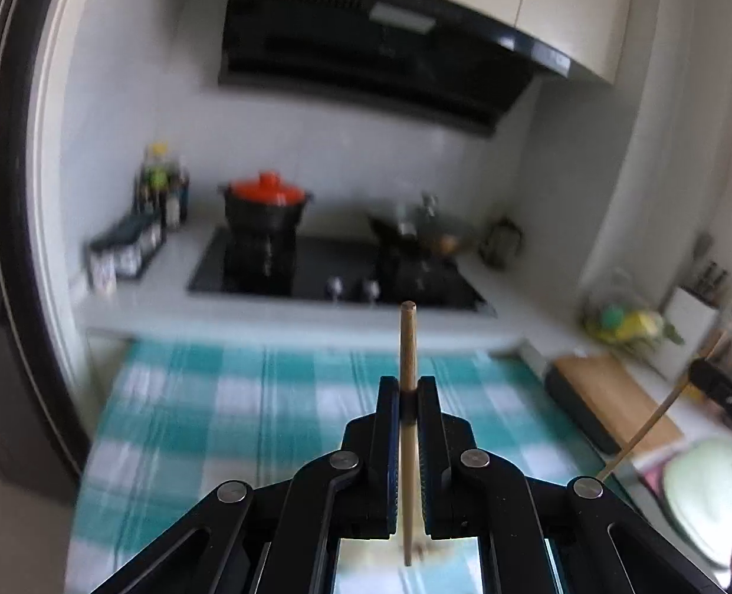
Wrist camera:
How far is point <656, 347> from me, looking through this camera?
31.1 inches
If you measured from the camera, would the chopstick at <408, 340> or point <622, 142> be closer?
the chopstick at <408, 340>
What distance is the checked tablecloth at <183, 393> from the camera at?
21.6 inches
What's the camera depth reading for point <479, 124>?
40.9 inches
